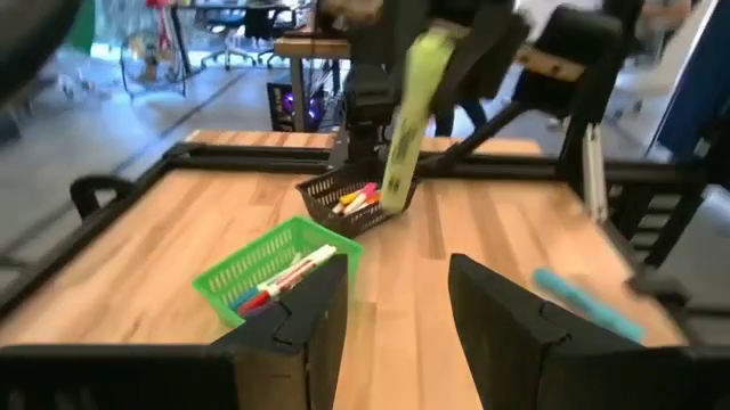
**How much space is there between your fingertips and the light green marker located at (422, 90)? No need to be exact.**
0.11 metres

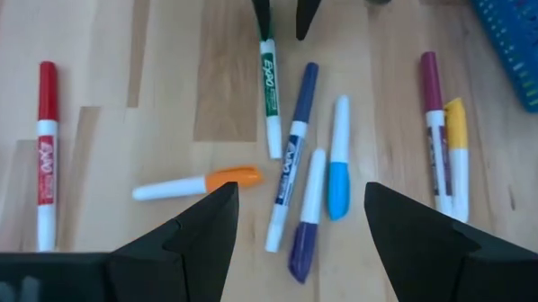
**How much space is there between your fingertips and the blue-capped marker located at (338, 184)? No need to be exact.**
0.09 metres

